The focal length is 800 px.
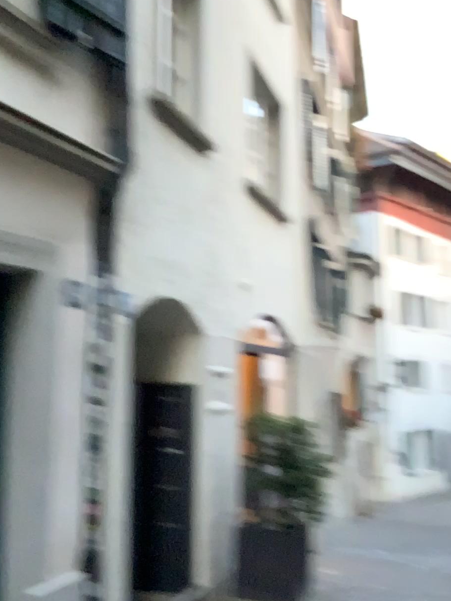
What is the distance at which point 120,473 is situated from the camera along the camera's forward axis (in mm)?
4845

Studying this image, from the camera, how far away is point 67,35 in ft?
14.8

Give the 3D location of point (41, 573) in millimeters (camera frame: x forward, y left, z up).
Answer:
(4380, 1001, -1489)

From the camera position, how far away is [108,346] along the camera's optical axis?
4811 mm

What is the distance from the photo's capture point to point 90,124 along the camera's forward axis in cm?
468

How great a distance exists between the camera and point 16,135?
13.2 ft

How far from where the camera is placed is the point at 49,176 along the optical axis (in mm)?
4408

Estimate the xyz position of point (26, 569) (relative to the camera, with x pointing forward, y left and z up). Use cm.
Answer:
(431, 106, -144)

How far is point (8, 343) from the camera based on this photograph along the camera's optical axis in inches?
171

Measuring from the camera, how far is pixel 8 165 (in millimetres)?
4059

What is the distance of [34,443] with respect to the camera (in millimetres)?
4337
